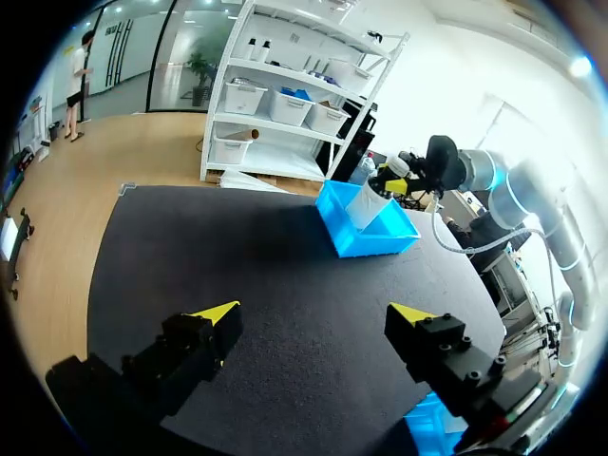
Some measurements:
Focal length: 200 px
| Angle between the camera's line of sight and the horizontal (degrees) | 41 |
